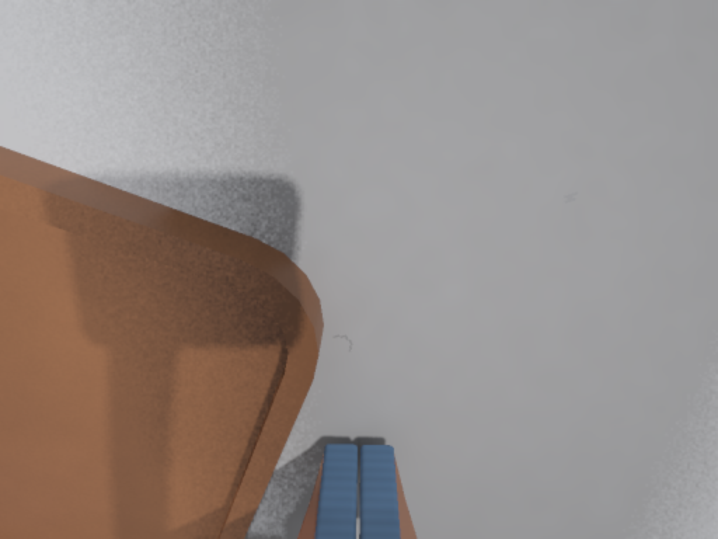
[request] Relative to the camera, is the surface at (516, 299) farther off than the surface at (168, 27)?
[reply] Yes
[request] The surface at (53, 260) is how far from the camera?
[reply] ~0.08 m
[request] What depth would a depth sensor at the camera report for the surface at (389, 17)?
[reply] ~0.07 m
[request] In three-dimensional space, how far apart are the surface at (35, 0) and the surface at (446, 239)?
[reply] ~0.09 m
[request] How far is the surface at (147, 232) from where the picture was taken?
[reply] ~0.07 m
